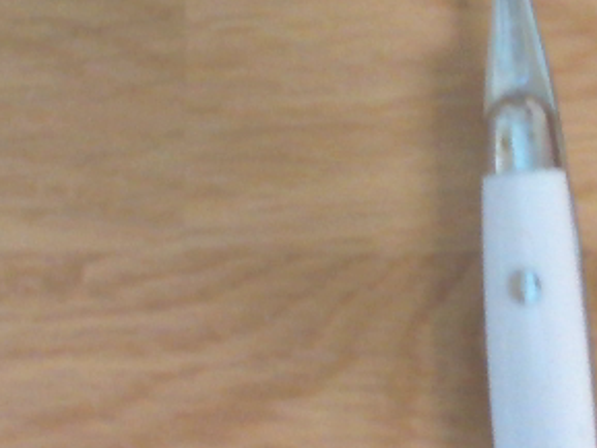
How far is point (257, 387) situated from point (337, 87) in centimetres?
4.9

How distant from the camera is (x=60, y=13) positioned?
0.645 ft

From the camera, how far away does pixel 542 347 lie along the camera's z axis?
0.188 m

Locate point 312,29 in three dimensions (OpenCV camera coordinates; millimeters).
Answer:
(2, -31, 201)

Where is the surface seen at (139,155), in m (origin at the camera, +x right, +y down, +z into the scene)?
(-0.025, -0.011, 0.197)

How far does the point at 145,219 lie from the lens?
197 mm

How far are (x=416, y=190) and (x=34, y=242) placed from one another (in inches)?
2.41

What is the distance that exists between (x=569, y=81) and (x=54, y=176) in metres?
0.084

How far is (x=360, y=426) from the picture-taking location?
200mm

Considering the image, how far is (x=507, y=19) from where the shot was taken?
19.6 centimetres

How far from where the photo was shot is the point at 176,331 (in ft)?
0.647

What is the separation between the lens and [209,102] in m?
0.199

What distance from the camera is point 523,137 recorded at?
0.191 m

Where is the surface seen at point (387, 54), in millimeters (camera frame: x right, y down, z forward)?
(14, -27, 202)

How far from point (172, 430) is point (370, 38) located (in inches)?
2.75

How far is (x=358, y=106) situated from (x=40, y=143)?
2.01 inches

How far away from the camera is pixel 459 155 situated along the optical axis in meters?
0.203

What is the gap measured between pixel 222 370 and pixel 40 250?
3.4 centimetres
